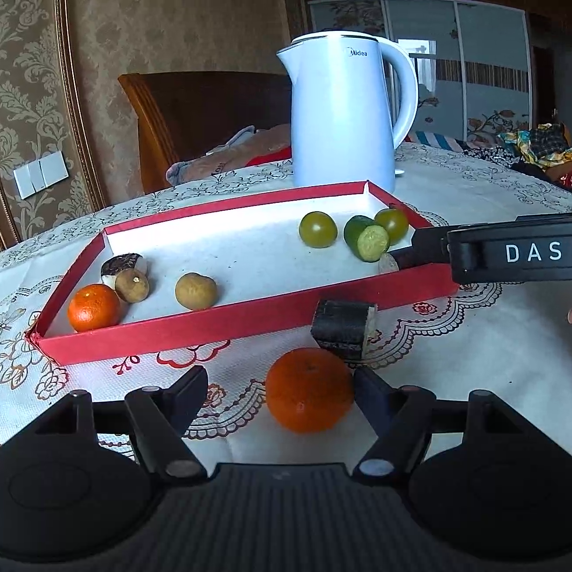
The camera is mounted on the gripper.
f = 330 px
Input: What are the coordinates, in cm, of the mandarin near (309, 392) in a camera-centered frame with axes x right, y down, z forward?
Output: [1.2, 4.0, 12.8]
